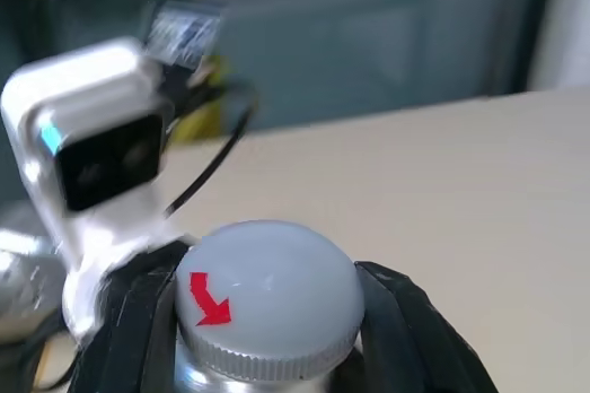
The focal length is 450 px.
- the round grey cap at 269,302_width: 1.9 in
